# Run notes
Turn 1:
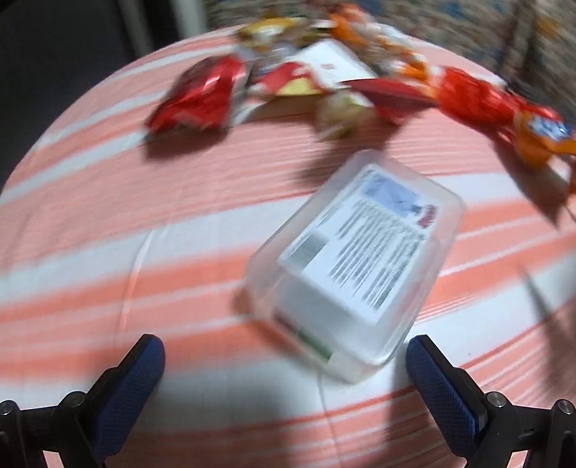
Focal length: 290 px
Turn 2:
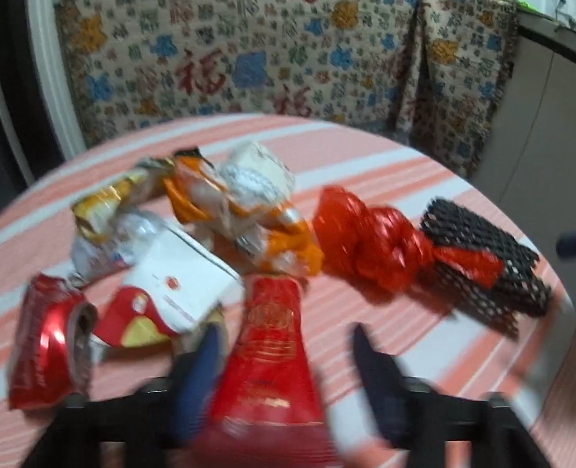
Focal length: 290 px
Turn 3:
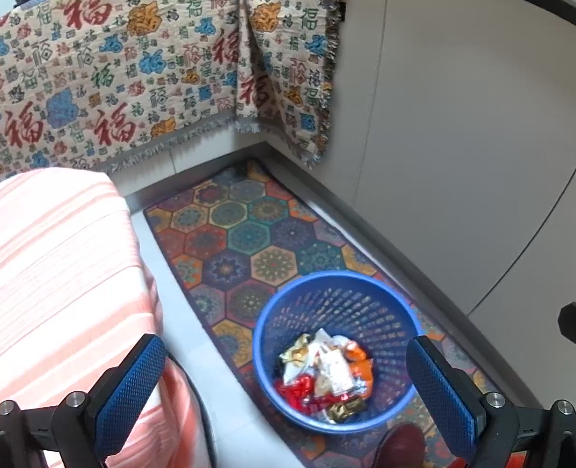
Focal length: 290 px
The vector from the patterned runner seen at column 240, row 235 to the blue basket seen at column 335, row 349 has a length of 453 millimetres.
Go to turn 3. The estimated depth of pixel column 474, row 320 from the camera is 536 millimetres.
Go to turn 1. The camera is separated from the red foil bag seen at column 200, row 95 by 148 millimetres.
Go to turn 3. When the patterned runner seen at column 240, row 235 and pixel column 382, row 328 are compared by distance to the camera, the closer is pixel column 382, row 328.
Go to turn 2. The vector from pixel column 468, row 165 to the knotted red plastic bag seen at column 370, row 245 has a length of 810 millimetres.
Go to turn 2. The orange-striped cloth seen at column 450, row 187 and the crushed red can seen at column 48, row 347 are 377 millimetres apart.
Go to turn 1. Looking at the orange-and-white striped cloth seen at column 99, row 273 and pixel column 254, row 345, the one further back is the orange-and-white striped cloth seen at column 99, row 273.
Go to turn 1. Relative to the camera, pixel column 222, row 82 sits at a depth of 152 millimetres.
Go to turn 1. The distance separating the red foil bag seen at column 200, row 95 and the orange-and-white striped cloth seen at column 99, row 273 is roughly 114 millimetres.
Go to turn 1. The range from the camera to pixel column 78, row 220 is 155 millimetres.
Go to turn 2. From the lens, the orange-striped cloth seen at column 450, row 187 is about 295 millimetres away.
